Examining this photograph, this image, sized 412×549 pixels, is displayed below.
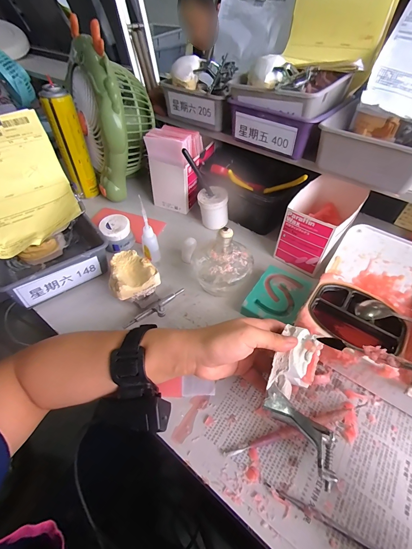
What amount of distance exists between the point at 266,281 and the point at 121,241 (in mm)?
254

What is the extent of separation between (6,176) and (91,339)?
31.8cm

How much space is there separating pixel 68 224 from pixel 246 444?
409mm

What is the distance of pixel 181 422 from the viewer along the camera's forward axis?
0.975 ft

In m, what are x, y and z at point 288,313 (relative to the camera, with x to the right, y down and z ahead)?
(0.118, 0.056, 0.378)

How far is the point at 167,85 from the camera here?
0.525 metres

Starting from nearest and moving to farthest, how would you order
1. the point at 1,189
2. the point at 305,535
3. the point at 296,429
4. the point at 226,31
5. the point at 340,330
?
the point at 305,535 → the point at 296,429 → the point at 340,330 → the point at 1,189 → the point at 226,31

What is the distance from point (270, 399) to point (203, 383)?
0.095 m

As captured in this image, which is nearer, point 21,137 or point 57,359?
point 57,359

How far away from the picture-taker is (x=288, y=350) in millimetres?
271

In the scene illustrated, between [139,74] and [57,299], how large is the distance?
533mm

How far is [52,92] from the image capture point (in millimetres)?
475

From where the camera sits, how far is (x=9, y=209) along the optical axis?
42.2cm

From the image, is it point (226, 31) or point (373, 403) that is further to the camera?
point (226, 31)

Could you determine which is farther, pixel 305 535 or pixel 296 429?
pixel 296 429

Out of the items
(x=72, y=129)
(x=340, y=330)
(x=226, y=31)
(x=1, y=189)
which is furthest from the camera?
(x=226, y=31)

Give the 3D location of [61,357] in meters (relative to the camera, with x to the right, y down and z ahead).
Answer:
(-0.156, 0.089, 0.285)

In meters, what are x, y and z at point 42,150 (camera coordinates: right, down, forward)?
(-0.272, -0.206, 0.439)

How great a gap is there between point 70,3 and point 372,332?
1.402 m

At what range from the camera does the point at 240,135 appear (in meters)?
0.480

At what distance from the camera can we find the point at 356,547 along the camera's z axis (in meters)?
0.235

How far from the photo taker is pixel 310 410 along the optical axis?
0.307 meters

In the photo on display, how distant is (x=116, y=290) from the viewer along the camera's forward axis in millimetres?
366
